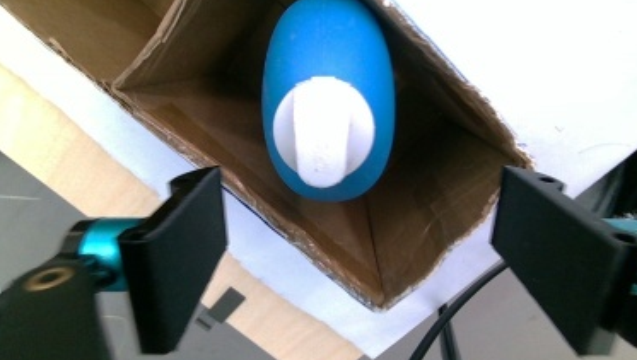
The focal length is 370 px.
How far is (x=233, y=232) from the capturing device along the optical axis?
360 mm

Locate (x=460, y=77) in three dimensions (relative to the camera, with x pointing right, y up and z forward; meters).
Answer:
(0.052, 0.038, 0.135)

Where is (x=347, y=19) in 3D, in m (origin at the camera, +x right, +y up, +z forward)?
(0.011, 0.059, 0.136)

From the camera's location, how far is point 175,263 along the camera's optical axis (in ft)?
0.25

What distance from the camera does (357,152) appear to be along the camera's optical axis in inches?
4.66

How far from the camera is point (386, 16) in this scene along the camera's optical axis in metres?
0.14

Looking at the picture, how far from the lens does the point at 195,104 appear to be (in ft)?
0.64

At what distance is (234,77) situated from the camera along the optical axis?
293mm

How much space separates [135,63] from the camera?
0.14 meters

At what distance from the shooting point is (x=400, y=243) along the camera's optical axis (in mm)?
198

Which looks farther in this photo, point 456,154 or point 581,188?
point 581,188

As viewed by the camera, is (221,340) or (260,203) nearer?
(260,203)

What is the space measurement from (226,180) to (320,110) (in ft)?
0.21

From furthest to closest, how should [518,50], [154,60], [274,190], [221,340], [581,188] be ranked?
[221,340]
[581,188]
[518,50]
[274,190]
[154,60]

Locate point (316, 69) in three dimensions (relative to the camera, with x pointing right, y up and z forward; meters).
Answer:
(-0.001, 0.037, 0.125)

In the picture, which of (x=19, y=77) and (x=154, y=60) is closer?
(x=154, y=60)

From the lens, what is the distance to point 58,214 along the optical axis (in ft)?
3.50

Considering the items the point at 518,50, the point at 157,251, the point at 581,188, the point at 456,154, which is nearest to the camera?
the point at 157,251

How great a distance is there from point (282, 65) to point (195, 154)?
0.179 ft

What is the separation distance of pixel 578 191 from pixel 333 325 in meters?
0.27

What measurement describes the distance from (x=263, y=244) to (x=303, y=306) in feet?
0.26

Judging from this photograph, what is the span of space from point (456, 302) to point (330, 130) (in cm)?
29.1

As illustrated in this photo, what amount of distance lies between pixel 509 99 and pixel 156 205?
330mm
